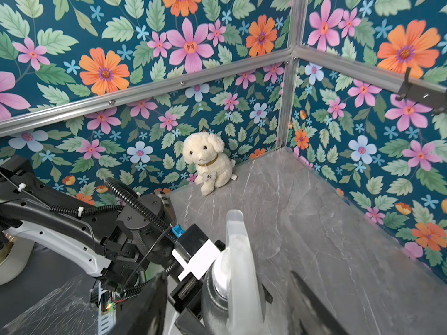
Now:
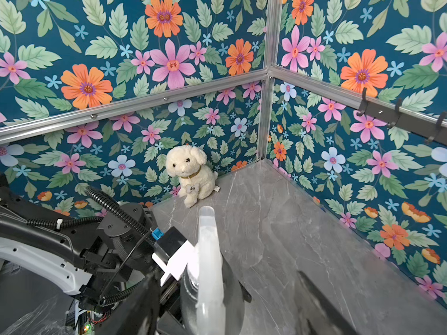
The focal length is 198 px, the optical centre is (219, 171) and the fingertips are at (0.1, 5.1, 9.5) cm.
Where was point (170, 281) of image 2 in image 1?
[189, 277]
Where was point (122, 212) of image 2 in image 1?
[142, 206]
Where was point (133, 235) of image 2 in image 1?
[152, 229]
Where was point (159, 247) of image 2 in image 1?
[180, 245]
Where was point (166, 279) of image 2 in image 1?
[186, 275]
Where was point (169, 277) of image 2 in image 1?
[188, 274]
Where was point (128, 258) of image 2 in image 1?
[148, 254]
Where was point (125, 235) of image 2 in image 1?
[144, 228]
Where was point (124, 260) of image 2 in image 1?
[144, 254]
